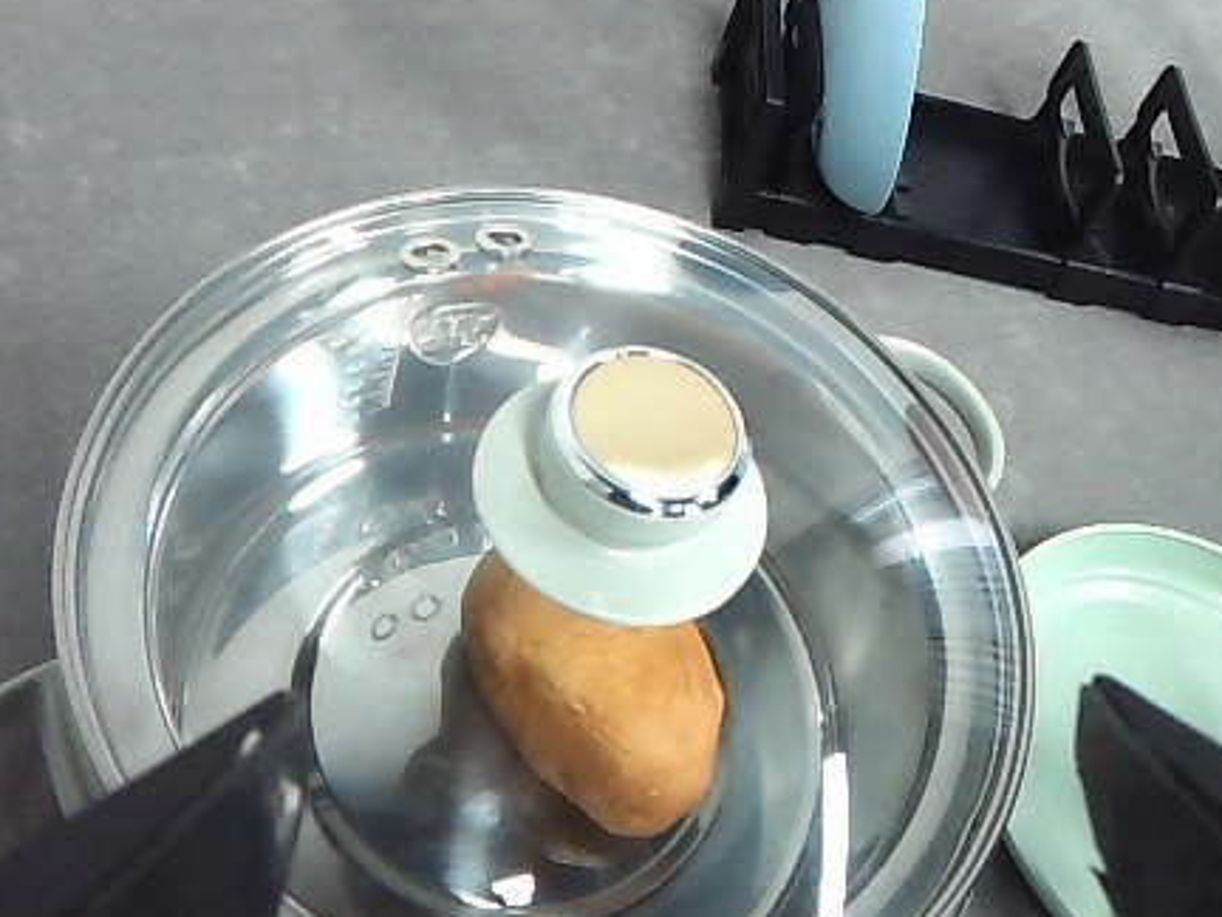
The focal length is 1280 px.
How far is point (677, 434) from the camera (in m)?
0.287
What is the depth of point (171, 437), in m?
0.322
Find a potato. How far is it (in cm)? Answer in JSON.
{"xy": [595, 694], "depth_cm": 34.6}
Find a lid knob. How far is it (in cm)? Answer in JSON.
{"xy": [618, 482], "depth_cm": 27.5}
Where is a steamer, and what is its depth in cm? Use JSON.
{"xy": [536, 666], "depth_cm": 35.0}
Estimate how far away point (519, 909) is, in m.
0.374
